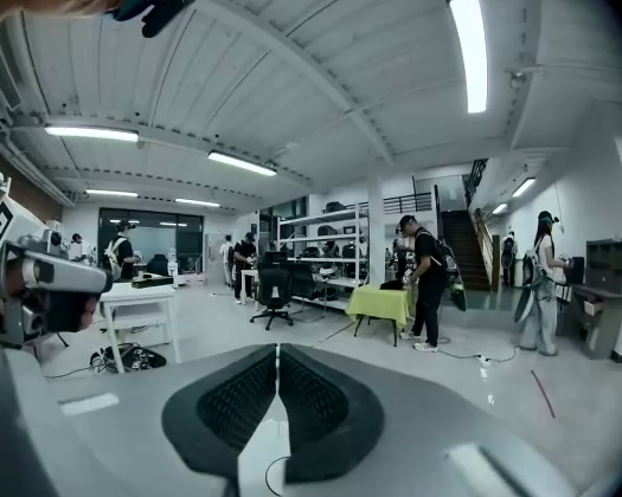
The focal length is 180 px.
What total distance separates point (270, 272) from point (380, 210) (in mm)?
2403

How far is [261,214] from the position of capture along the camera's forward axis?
18.380 feet

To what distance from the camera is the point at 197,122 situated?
1.962m

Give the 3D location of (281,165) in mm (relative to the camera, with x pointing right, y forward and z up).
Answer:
(-585, 3584, 1770)

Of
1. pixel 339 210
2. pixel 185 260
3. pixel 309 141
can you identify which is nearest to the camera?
pixel 309 141

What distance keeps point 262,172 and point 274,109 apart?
1.195 metres

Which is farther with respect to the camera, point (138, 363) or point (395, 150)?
point (395, 150)

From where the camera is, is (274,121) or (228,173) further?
(228,173)

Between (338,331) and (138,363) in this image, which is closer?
(138,363)

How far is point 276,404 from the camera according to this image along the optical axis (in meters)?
1.078

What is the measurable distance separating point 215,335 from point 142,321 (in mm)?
1256

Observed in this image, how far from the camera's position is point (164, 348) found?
1.510 meters

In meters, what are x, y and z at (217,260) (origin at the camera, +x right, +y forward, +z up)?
(-3.153, 5.527, -0.400)

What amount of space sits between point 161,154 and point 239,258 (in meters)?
2.723

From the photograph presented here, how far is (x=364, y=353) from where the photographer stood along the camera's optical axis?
191.2 centimetres

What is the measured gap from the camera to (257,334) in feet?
7.523

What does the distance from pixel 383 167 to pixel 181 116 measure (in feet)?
11.582

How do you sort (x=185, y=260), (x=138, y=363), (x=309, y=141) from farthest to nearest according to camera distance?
(x=185, y=260), (x=309, y=141), (x=138, y=363)

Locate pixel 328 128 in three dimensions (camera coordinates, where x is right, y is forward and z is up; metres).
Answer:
(0.315, 2.503, 1.827)

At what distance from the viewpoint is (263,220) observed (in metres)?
5.670

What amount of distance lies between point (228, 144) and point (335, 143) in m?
1.845

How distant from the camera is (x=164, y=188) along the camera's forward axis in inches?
139.62

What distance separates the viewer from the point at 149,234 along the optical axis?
14.790 ft
